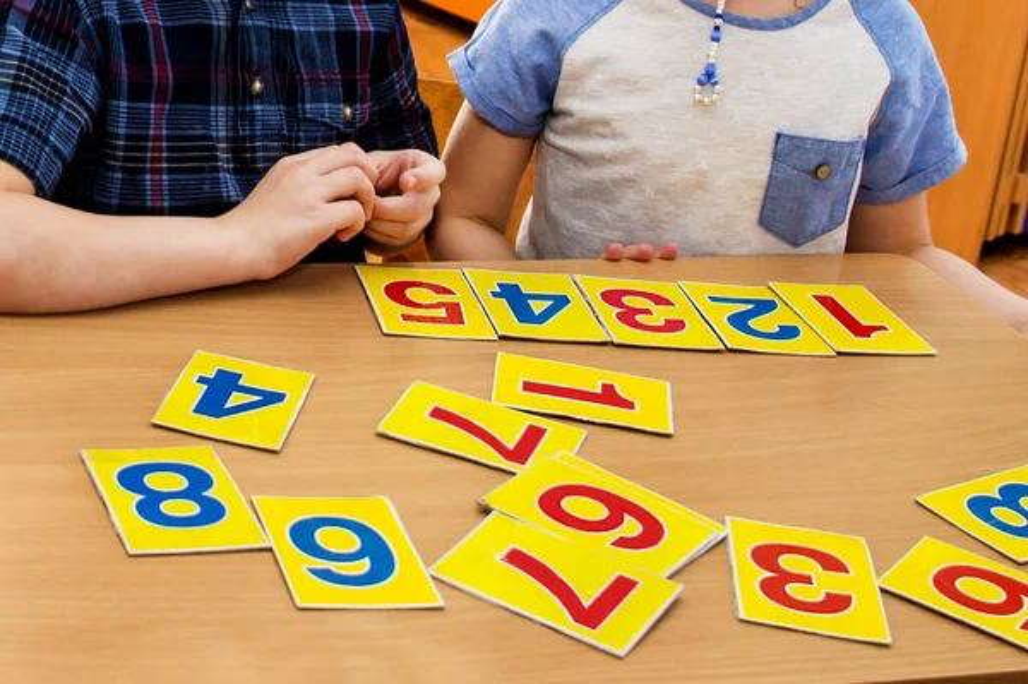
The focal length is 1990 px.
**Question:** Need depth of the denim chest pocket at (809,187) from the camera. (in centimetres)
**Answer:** 132.9 centimetres.

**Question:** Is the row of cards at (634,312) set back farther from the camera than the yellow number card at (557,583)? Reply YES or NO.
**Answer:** YES.

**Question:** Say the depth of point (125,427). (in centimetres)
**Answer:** 94.6 centimetres.

